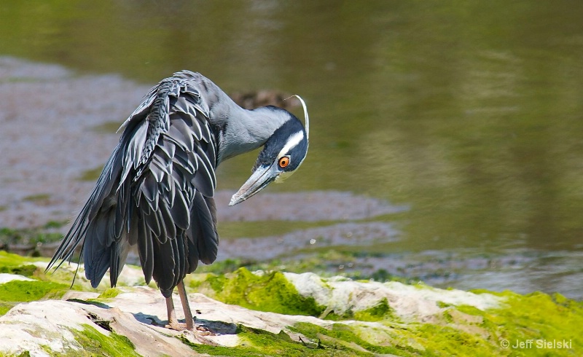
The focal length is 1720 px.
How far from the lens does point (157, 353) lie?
8.12 m

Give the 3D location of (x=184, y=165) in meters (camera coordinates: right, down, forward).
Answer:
(-0.60, -0.07, 9.66)

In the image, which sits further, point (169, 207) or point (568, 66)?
point (568, 66)

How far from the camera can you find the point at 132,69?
32375mm

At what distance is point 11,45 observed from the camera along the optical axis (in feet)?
120

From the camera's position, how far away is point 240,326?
32.0ft

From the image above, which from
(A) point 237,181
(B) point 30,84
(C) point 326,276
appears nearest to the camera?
(C) point 326,276

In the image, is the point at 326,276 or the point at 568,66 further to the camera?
the point at 568,66

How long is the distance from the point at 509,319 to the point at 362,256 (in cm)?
617

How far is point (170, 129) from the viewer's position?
9.79m

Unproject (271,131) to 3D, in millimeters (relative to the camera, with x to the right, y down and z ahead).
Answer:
(-128, -300, 10953)

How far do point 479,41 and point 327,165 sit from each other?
10.9 metres

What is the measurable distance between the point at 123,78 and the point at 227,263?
14709mm

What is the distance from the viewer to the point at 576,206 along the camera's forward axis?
64.7 feet

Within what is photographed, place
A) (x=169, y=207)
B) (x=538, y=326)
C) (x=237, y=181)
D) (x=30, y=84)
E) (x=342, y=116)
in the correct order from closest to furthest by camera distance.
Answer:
1. (x=169, y=207)
2. (x=538, y=326)
3. (x=237, y=181)
4. (x=342, y=116)
5. (x=30, y=84)

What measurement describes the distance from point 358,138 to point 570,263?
8.16 m

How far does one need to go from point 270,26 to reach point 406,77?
23.0 ft

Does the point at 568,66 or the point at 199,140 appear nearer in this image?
the point at 199,140

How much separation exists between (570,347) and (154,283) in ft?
11.7

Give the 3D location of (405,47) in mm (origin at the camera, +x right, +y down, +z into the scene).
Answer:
(2190, -2512, 32969)

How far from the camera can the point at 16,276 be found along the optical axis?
11.8 meters

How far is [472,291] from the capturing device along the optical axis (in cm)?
1291

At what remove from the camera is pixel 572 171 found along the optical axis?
21.7 m
